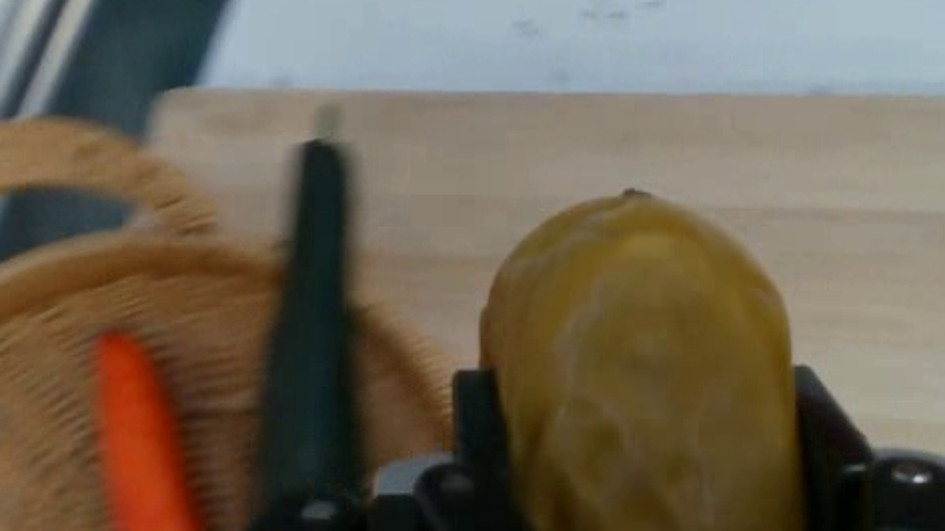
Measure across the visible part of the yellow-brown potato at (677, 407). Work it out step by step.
Physical size ~ 3.8 cm
Edge pixels: (507, 422), (796, 397)
Size in the image = sqrt((796 - 507)**2 + (422 - 397)**2) = 290 px
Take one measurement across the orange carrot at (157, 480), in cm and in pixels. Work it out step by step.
Physical size ~ 2.7 cm
Edge pixels: (107, 490), (188, 474)
Size in the image = sqrt((188 - 107)**2 + (490 - 474)**2) = 83 px
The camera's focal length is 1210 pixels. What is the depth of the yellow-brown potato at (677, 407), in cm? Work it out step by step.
Distance = focal length * physical size / size in the image = 1210 * 3.8 / 290 = 15.9 cm
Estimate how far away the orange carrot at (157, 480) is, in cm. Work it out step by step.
Distance = focal length * physical size / size in the image = 1210 * 2.7 / 83 = 39.4 cm
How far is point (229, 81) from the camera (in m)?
0.54
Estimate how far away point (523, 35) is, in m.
0.51
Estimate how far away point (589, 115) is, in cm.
47.4
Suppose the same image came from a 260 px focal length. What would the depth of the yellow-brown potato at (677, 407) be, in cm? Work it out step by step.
Distance = focal length * physical size / size in the image = 260 * 3.8 / 290 = 3.4 cm
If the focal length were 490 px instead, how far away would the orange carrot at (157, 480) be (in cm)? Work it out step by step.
Distance = focal length * physical size / size in the image = 490 * 2.7 / 83 = 15.9 cm
